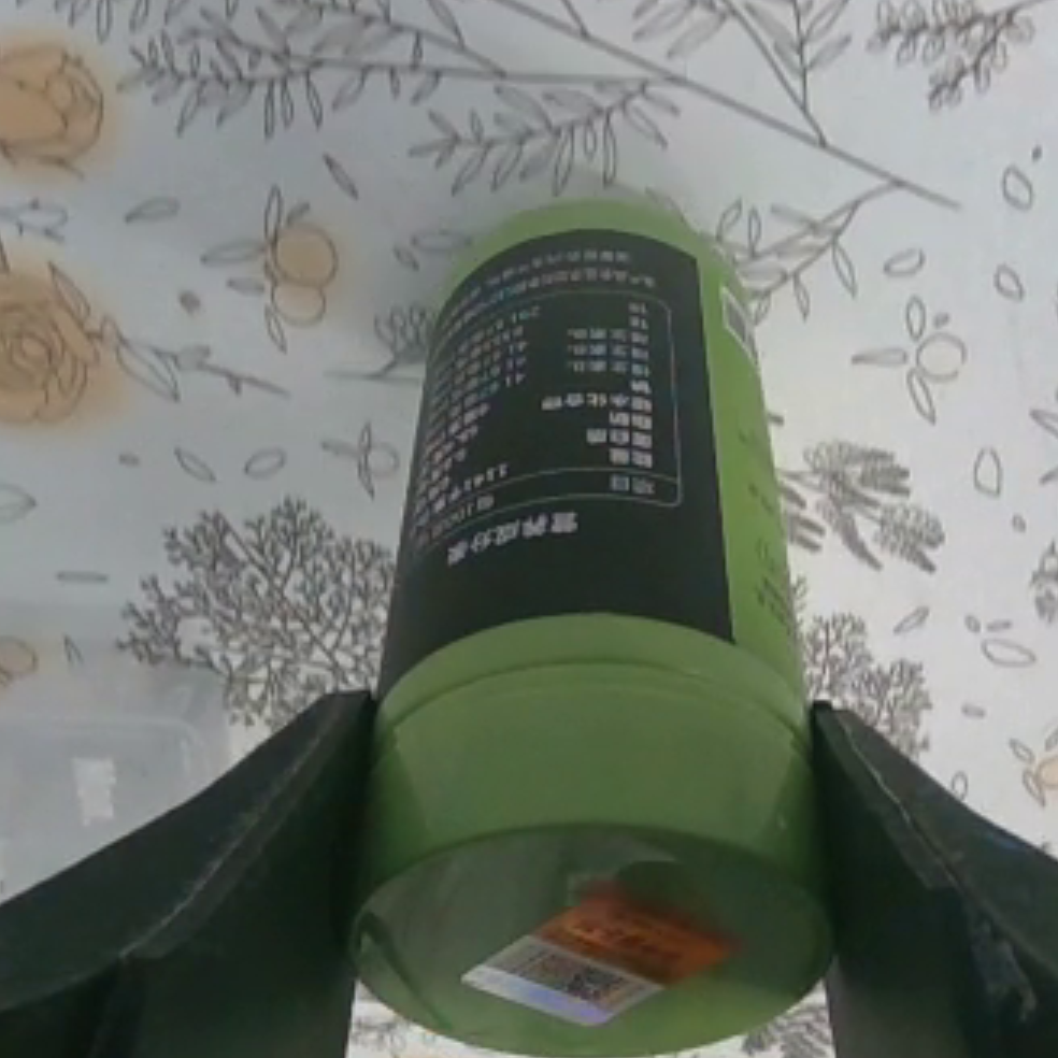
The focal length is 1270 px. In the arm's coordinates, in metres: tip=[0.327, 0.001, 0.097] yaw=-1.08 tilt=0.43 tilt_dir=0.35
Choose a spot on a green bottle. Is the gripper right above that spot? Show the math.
Green bottle: pixel (591, 853)
Going straight down, the gripper lands at: (595, 735)
Offset right in the picture ≈ -0.002 m
Offset up in the picture ≈ 0.010 m (measured in the arm's xy plane; from this camera angle, the point appears below the landing spot)
Picture right, in the arm's axes = (cos(yaw), sin(yaw)) = (cos(-1.08), sin(-1.08)) = (0.471, -0.882)
Picture up, in the arm's axes = (-sin(yaw), cos(yaw)) = (0.882, 0.471)
Move = offset right · picture right + offset up · picture up = -0.002 · (0.471, -0.882) + 0.010 · (0.882, 0.471) = (0.008, 0.006) m
New position = tip + move = (0.327, 0.001) + (0.008, 0.006) = (0.335, 0.007) m
Length of the move = √(0.008² + 0.006²) = 0.010 m
Lined up (within 0.02 m)? 0.010 < 0.02, so yes
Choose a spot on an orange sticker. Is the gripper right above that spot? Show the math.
Orange sticker: pixel (643, 940)
Going straight down, the gripper lands at: (595, 735)
Offset right in the picture ≈ 0.003 m
Offset up in the picture ≈ -0.004 m
Picture right, in the arm's axes = (cos(yaw), sin(yaw)) = (cos(-1.08), sin(-1.08)) = (0.471, -0.882)
Picture up, in the arm's axes = (-sin(yaw), cos(yaw)) = (0.882, 0.471)
Move = offset right · picture right + offset up · picture up = 0.003 · (0.471, -0.882) + (-0.004) · (0.882, 0.471) = (-0.002, -0.005) m
New position = tip + move = (0.327, 0.001) + (-0.002, -0.005) = (0.325, -0.004) m
Length of the move = √((-0.002)² + (-0.005)²) = 0.005 m
Lined up (within 0.02 m)? 0.005 < 0.02, so yes
